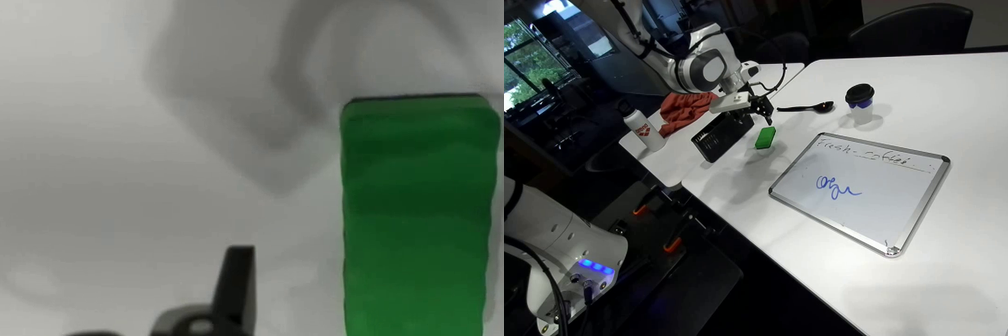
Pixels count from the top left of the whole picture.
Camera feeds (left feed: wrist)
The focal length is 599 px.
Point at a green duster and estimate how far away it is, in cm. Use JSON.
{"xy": [416, 224], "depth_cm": 22.1}
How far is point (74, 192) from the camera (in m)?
0.238
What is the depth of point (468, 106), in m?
0.206
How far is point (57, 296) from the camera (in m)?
0.258
